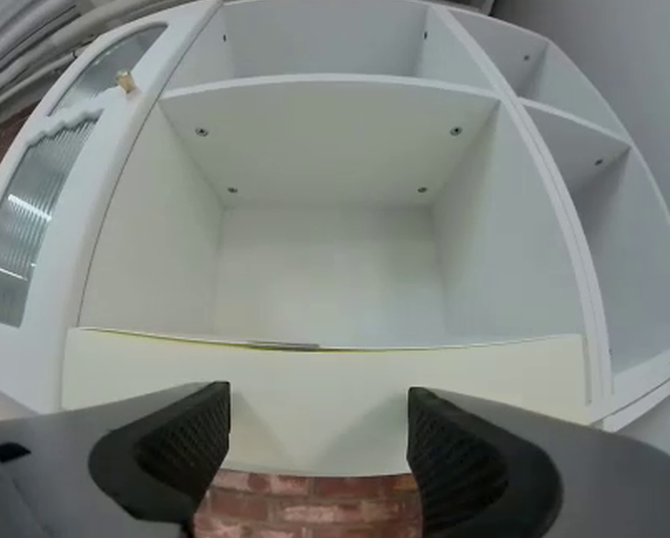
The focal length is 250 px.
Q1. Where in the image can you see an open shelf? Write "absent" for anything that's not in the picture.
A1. (325, 248)

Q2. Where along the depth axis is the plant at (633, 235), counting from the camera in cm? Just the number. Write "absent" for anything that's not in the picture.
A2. absent

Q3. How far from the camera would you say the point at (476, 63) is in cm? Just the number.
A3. 24.9

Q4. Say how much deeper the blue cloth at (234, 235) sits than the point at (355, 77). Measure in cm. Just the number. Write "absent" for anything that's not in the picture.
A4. absent

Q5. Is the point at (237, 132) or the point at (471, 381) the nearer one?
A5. point at (471, 381)

